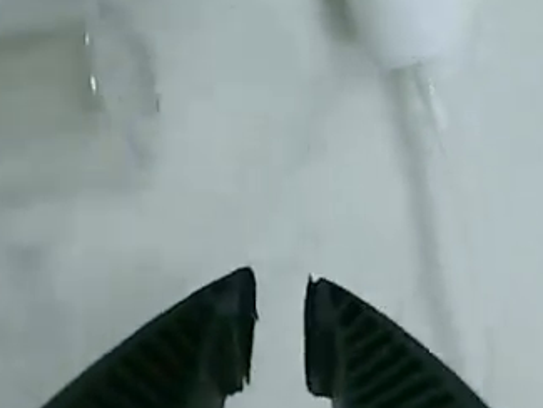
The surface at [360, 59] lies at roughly 17.1 cm from the camera.
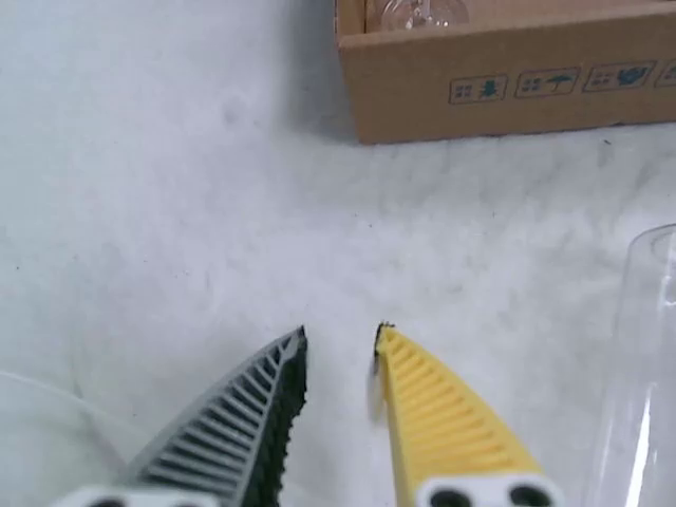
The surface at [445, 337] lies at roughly 16.0 cm from the camera.
